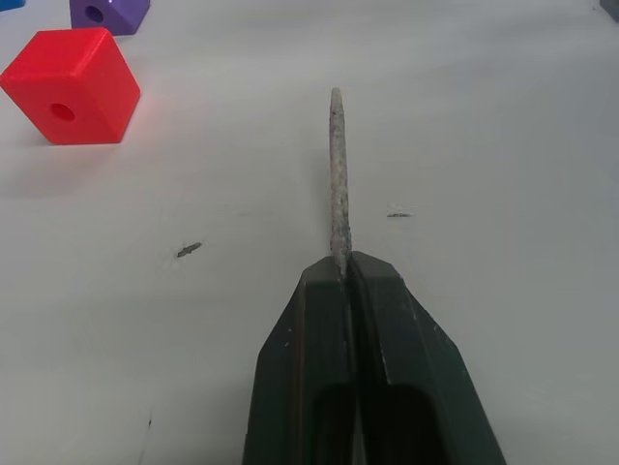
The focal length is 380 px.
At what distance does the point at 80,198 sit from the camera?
0.130 metres

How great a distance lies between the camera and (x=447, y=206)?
4.44 inches

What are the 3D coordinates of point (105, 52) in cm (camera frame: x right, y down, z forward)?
(-7.1, -6.2, 13.2)

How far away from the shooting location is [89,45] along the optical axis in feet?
0.418

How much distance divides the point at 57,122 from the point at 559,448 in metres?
0.174

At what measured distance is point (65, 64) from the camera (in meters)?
0.122

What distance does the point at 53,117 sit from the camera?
0.133 meters

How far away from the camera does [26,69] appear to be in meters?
0.122

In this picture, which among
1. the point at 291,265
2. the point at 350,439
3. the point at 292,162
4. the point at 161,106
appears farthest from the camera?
the point at 161,106

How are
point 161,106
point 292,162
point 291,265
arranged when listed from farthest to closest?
point 161,106 > point 292,162 > point 291,265

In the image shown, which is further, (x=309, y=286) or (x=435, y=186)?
(x=435, y=186)

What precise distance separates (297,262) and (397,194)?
0.037 metres

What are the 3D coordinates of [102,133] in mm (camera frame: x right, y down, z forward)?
(-76, -36, 139)

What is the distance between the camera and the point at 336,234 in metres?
0.107

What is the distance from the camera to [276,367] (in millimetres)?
64

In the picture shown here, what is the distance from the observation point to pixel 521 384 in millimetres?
85

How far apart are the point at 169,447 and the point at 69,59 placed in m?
0.121

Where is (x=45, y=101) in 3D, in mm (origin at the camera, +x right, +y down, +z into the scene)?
(-89, -44, 127)

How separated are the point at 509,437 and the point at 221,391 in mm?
65

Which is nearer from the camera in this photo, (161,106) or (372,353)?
(372,353)

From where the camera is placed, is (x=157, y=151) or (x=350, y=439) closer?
(x=350, y=439)

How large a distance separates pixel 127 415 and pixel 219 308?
33mm
